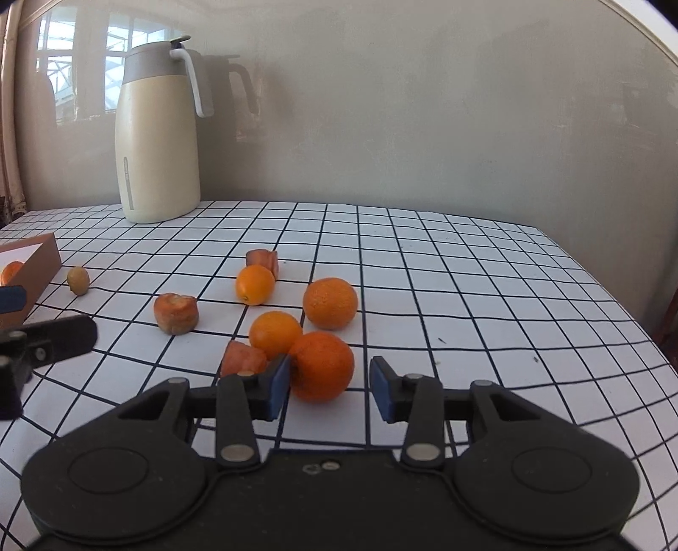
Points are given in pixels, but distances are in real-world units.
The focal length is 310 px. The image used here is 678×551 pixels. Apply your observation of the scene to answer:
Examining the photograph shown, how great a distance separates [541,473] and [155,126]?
0.488m

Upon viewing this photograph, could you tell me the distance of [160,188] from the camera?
0.390 meters

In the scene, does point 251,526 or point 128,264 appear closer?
point 251,526

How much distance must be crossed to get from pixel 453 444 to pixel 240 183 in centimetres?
50.8

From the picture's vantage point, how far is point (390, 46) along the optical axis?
15.15 inches

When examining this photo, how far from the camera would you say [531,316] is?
25.7 cm

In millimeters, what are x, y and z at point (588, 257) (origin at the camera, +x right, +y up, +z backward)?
(576, 69, -529)

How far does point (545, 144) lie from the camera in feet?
1.422

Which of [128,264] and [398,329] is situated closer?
[398,329]

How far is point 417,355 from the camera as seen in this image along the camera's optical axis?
21.5cm

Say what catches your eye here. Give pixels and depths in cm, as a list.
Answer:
- small brown fruit [79,279]: 24.1 cm
- carrot chunk [243,358]: 15.4 cm

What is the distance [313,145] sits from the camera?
0.479 meters

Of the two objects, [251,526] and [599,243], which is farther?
[599,243]

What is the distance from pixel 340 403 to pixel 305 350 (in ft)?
0.190

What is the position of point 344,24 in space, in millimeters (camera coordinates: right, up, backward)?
(22, 416, -369)

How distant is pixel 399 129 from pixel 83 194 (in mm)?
677

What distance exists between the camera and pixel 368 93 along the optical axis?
430 mm

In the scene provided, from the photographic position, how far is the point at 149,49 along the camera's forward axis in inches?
11.26
